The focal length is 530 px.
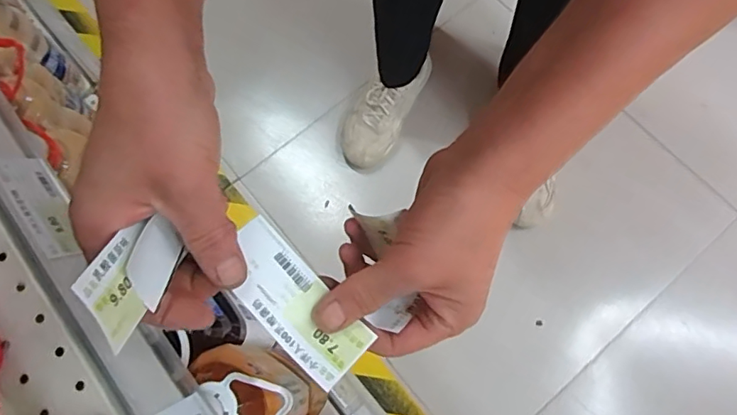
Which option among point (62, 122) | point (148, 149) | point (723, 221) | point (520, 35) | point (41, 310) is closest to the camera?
point (148, 149)

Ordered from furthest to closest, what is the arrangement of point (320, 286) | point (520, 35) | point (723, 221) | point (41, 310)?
point (723, 221) → point (520, 35) → point (41, 310) → point (320, 286)

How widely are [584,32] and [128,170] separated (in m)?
0.22

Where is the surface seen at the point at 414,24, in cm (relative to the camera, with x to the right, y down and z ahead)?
(6.5, -25.9, 75.1)

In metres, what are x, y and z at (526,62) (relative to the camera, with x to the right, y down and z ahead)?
(0.082, -0.075, 0.275)

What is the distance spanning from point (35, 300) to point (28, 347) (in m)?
0.03

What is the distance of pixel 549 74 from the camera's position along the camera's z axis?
10.04 inches

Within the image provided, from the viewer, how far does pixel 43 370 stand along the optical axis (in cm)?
31.4

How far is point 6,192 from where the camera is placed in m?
0.36

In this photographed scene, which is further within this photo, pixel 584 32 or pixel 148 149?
pixel 584 32

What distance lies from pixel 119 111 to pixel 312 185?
26.99 inches

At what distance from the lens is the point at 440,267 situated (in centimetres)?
25.4

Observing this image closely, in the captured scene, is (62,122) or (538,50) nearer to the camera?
(538,50)

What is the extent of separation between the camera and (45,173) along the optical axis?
1.270ft

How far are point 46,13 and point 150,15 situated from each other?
2.863 ft

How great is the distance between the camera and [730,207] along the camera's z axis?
2.845 ft

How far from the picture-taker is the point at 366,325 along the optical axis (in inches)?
10.87

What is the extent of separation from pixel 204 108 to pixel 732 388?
1.50 meters

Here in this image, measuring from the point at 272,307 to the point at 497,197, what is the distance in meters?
0.12

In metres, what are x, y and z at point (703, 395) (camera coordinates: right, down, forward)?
(0.834, 0.467, 1.316)

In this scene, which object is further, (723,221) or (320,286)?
(723,221)

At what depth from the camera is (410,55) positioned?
2.655 ft

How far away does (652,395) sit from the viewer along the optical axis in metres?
1.41
